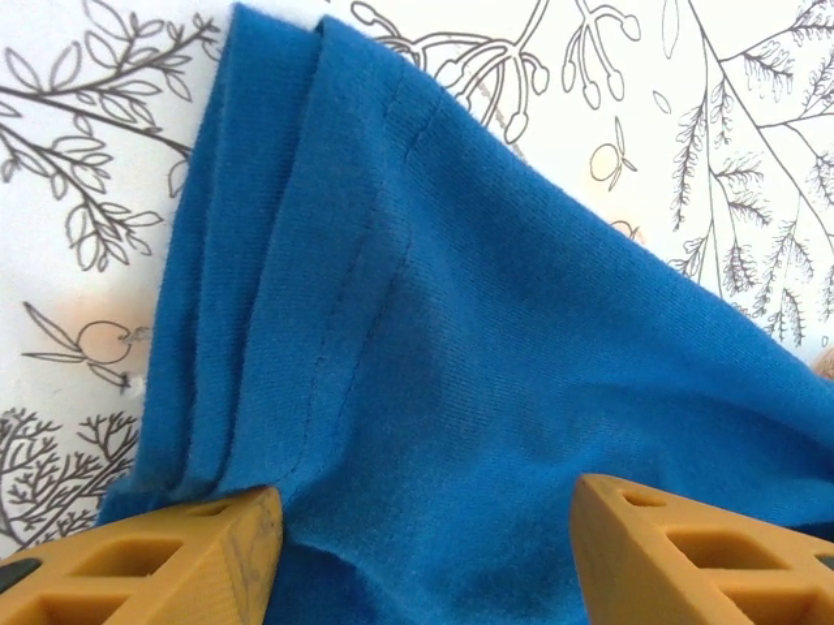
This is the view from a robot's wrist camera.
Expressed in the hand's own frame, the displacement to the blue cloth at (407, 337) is 0.3 cm left, 3.2 cm up and 0.4 cm forward.
